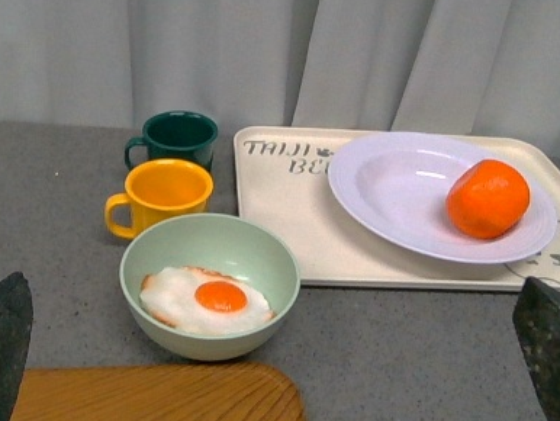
- In this wrist photo, which way must the plate at (392, 179) be shifted sideways to sit at the horizontal centre? Format: JSON
- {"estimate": "left"}
- relative to the orange at (488, 199), is the plate at (392, 179) left or right in the picture? Format: JSON
- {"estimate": "left"}
- Can you confirm whether the orange at (488, 199) is narrower than 3 centimetres? Format: JSON
- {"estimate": false}
